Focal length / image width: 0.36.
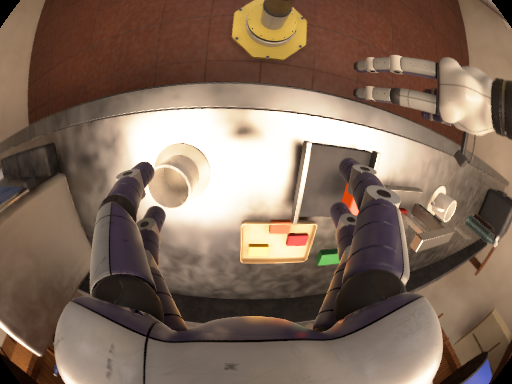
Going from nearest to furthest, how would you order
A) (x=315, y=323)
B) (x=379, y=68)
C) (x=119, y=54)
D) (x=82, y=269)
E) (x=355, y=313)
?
(x=355, y=313) < (x=315, y=323) < (x=379, y=68) < (x=82, y=269) < (x=119, y=54)

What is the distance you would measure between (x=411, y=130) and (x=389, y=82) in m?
1.527

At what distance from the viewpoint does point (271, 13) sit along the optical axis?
0.691 m

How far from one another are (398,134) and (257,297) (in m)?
0.657

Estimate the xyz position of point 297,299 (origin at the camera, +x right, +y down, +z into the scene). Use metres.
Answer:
(0.153, 0.397, 0.585)

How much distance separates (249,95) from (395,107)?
183.4 cm

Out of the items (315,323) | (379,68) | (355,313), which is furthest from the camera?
(379,68)

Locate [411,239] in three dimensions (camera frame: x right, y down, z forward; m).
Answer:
(0.618, 0.189, 0.526)

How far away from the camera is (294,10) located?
896 mm

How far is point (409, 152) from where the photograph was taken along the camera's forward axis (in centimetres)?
37.0

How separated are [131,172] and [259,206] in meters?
0.301

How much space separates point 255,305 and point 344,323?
630 mm

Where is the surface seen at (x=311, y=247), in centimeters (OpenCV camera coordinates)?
(15.5, 15.5, 48.1)

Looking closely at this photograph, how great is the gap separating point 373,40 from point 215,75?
1472mm

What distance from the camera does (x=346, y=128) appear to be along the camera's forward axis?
34.3 centimetres

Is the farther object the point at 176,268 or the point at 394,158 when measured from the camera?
the point at 176,268

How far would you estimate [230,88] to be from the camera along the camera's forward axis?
27.5 cm

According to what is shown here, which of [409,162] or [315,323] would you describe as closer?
[315,323]

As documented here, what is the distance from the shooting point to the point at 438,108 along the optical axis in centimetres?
15.2

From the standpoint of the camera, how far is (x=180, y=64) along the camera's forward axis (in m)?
1.095

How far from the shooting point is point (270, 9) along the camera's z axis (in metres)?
0.659

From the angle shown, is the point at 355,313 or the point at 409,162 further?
the point at 409,162

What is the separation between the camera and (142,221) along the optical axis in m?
0.174
